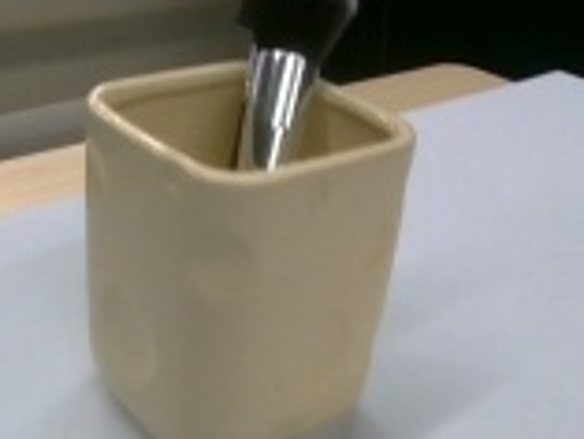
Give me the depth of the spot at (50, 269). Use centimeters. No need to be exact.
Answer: Looks like 35 cm.
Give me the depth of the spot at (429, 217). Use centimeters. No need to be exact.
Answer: Looks like 44 cm.
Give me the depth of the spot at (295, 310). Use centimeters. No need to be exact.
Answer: Looks like 23 cm.
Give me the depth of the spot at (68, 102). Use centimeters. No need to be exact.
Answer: Looks like 166 cm.
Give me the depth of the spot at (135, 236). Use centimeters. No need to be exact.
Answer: Looks like 23 cm.
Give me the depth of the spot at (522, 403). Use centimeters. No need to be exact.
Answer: Looks like 31 cm.
